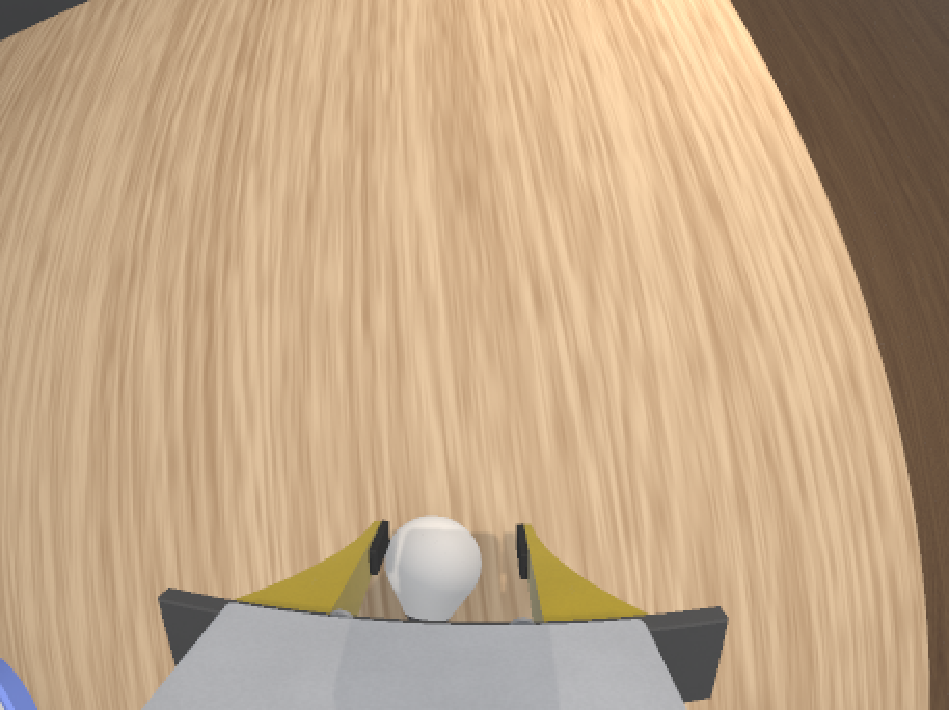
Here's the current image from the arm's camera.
how far do my fingers have to go to hit the bulb at (432, 567), each way
(in centimeters) Number only. Use signs: + is right and up and forward.
-0.8, -2.1, 1.7
how far do my fingers have to go to hit the spot at pixel (217, 455), each way
(in centimeters) Number only. Positive means right and up and forward.
-11.4, 0.0, 6.9
how far do my fingers have to go to hit the spot at pixel (148, 329), each way
(in centimeters) Number only. Use signs: + is right and up and forward.
-16.6, 5.6, 9.4
